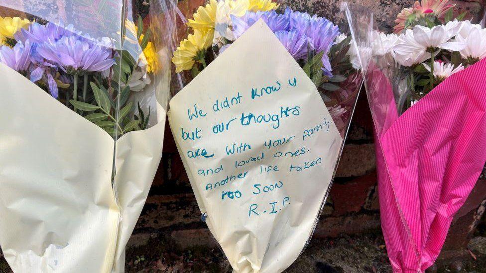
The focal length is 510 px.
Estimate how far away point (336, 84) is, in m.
0.714
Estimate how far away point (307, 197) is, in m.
0.718
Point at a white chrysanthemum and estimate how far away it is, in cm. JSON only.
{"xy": [428, 39], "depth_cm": 69.1}
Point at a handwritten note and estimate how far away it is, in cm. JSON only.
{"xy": [256, 150], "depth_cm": 67.3}
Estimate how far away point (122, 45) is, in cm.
63.5
